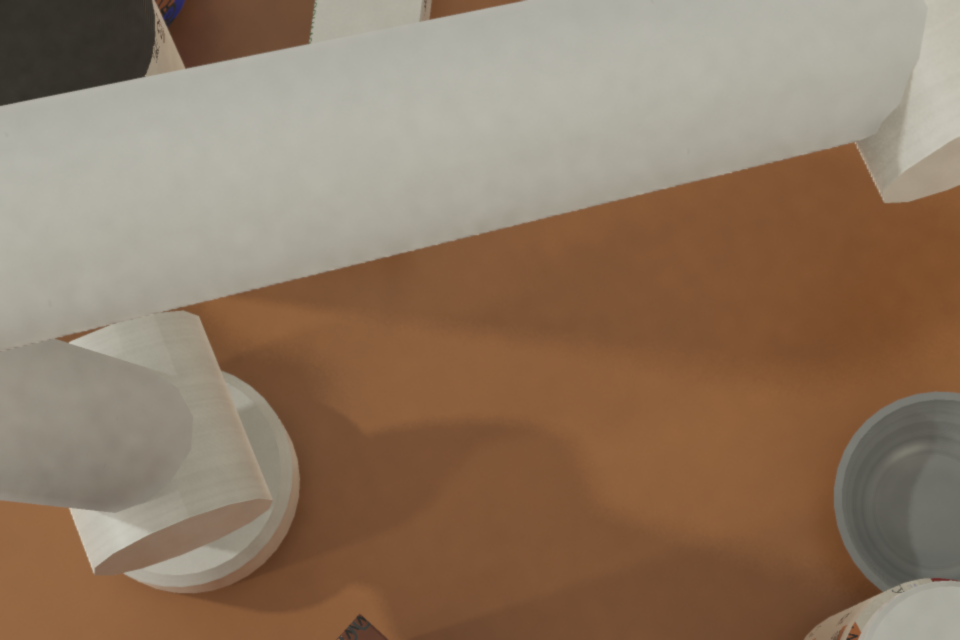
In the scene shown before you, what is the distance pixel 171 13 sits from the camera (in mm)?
797

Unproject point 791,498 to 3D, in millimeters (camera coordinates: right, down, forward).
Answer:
(122, 70, 763)

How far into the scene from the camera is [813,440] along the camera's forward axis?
0.768 m

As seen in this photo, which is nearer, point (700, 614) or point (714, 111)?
point (714, 111)

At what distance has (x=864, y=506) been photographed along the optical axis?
2.474 ft

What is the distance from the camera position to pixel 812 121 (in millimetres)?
456

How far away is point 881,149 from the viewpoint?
0.474 metres

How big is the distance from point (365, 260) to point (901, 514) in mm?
385

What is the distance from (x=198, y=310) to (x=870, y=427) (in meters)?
0.268

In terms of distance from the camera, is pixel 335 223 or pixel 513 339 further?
pixel 513 339

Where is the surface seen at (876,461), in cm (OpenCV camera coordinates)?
(15.4, 5.5, 75.6)

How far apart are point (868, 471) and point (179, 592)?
27.0 centimetres

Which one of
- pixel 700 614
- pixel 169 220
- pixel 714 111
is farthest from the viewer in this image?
pixel 700 614

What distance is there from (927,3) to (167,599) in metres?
0.416

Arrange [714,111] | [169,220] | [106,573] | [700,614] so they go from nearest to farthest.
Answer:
[169,220], [714,111], [106,573], [700,614]

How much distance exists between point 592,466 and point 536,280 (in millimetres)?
78

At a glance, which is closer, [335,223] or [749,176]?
[335,223]

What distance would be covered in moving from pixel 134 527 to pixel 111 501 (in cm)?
2.4

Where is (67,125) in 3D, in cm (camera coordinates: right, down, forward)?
(-8.4, -3.9, 39.5)

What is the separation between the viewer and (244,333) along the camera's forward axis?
2.559 feet

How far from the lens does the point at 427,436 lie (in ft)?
2.526

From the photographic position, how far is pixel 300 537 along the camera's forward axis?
76.1 centimetres

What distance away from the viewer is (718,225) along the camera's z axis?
2.585 ft
